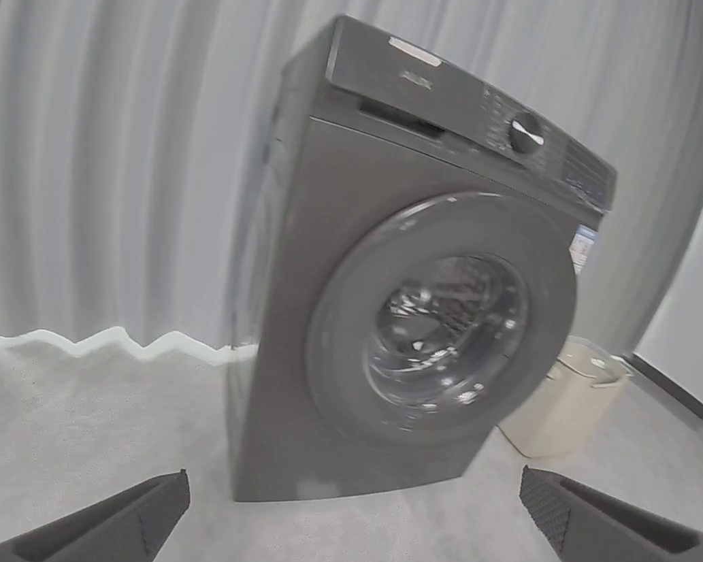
Could you estimate how far point [601, 25] is from the camera (millimetres)? Maybe 984 millimetres.
Tell me the distance between the camera and point [484, 207]. Report lengths in millimetres. It's about 453 millimetres away.
From the camera, how far is point [71, 462] (millimetres)? 561 millimetres, roughly.
Tell me how far into the scene point [646, 449] sits, measured from the camera. Report lengths in millimetres. About 1206 millimetres from the camera.
Find the distance between point [624, 178] and the camera. Report lengths in millimetres. About 1366 millimetres from the camera.
Give the depth of point [650, 128] relative to the camera. Report lengths in millimetres. Roughly 1281 millimetres.
